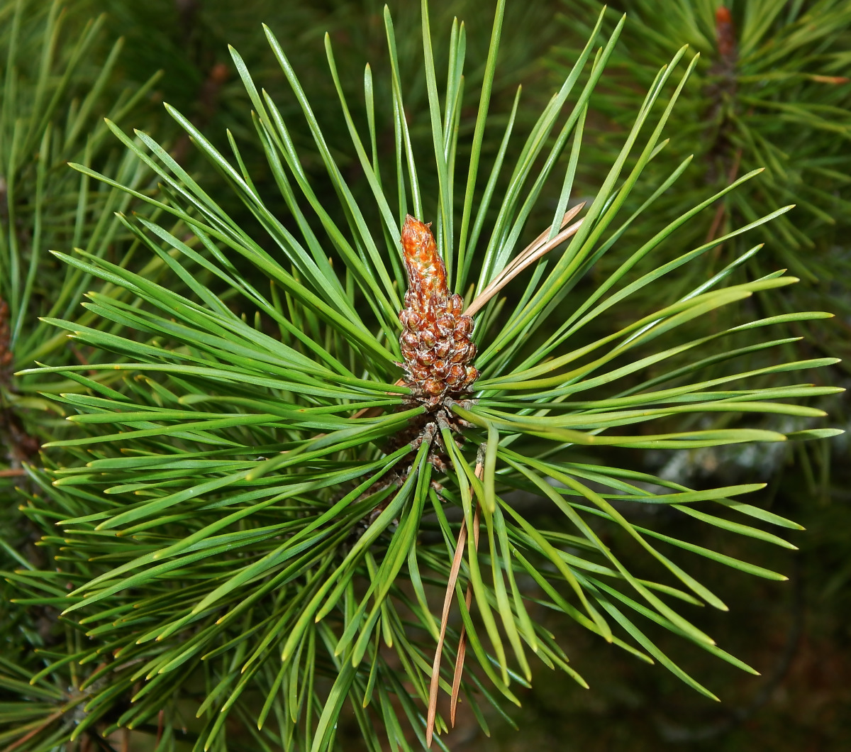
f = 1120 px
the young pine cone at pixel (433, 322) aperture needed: 1.2 cm
